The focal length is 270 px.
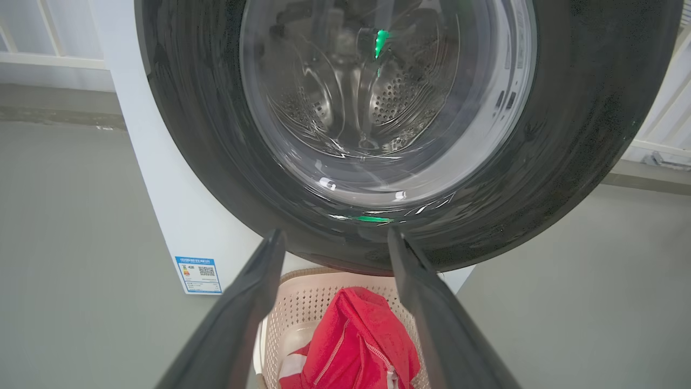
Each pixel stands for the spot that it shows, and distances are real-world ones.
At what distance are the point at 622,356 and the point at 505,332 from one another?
258 mm

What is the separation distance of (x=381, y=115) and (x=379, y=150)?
0.050 metres

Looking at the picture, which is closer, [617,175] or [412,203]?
[412,203]

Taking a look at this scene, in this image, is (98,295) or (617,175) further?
(617,175)

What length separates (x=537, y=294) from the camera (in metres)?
0.620

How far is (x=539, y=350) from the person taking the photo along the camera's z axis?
19.82 inches

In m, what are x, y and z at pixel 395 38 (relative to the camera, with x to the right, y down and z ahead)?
(0.058, -0.169, 0.292)

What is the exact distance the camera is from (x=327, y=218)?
35.8 cm

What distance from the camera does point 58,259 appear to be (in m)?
0.520

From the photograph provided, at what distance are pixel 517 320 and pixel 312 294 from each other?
447 mm

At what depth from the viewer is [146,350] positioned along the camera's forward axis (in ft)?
1.386

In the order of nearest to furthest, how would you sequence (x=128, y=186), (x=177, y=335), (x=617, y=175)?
(x=177, y=335), (x=128, y=186), (x=617, y=175)

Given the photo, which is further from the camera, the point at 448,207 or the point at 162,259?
the point at 162,259

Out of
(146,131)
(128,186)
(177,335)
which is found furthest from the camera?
(128,186)

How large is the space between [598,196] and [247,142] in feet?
4.466

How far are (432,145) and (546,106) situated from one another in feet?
0.445

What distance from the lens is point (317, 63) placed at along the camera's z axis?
304 mm

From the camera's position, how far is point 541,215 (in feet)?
0.944

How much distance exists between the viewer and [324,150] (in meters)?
0.363

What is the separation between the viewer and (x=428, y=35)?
0.290 meters

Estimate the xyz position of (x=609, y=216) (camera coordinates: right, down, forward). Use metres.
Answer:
(0.989, 0.101, 0.938)

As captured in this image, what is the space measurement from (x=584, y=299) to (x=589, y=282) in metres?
0.074

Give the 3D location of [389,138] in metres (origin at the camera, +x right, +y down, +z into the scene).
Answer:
(0.063, -0.070, 0.365)
